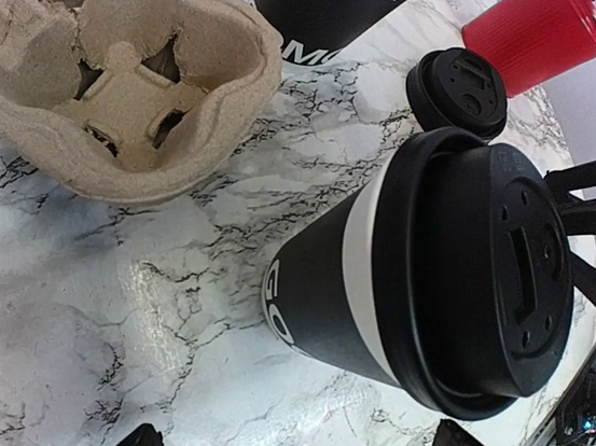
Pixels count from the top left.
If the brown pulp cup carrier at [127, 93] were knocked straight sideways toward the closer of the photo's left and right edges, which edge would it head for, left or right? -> left
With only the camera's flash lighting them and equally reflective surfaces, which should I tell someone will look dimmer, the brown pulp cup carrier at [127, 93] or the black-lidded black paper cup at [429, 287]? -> the brown pulp cup carrier
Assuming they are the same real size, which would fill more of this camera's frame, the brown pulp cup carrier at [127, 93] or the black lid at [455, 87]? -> the brown pulp cup carrier
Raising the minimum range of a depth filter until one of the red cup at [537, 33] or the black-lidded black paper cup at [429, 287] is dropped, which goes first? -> the black-lidded black paper cup
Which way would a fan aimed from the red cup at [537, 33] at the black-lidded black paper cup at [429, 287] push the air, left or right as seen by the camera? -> left
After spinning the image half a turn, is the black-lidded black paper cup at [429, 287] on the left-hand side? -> yes
